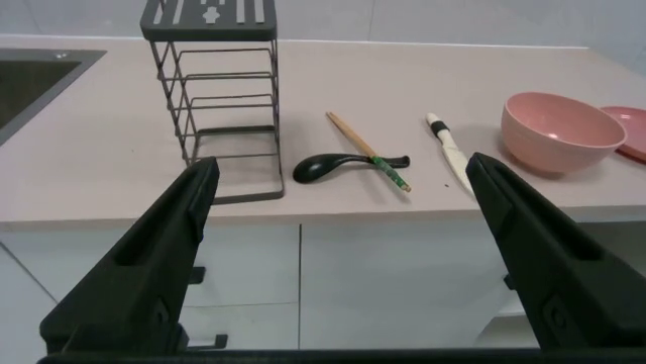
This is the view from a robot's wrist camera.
Find the distance between the surface at (257,339) and the surface at (454,141).
Answer: That's roughly 50.6 cm.
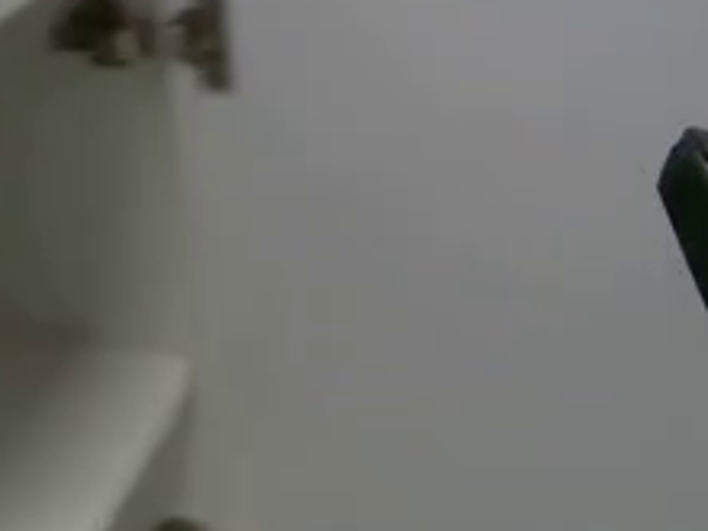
Find the distance between the surface at (49,526) and the surface at (62,397).
Answer: That's roughly 11.4 cm.
